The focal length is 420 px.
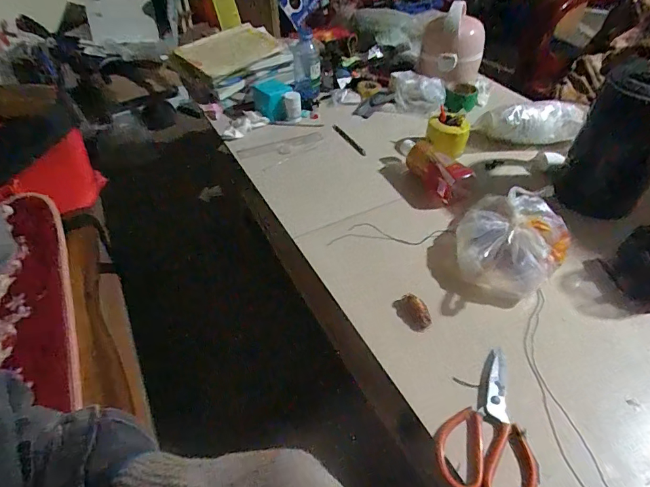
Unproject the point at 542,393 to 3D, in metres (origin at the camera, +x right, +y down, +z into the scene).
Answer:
(0.276, 0.190, 0.527)

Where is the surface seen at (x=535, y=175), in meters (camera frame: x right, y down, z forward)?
(0.433, -0.141, 0.855)

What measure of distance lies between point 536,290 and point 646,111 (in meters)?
0.331

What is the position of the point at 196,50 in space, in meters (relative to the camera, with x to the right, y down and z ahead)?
(-0.339, -0.512, 1.099)

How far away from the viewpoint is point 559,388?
21.02 inches

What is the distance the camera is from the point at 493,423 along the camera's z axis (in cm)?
50.1

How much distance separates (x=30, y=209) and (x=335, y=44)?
879 millimetres

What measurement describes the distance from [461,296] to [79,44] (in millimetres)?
1573

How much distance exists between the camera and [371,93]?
44.08 inches

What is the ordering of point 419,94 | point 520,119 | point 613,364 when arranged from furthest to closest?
point 419,94, point 520,119, point 613,364

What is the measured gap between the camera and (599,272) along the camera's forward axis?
26.40 inches

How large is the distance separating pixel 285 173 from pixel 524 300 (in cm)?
51.9

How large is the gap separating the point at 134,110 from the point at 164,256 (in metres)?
0.879

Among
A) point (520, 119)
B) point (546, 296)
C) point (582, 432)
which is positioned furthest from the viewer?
point (520, 119)

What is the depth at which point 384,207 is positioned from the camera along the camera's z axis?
791mm

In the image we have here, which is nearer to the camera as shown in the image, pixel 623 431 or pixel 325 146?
pixel 623 431

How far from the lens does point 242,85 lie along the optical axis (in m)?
1.065

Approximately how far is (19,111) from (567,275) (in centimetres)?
116.5

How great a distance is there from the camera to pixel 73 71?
152.4 centimetres

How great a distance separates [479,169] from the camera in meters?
0.868

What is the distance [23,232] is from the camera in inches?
33.64

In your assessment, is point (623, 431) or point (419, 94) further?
point (419, 94)

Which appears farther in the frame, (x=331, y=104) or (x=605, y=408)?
(x=331, y=104)
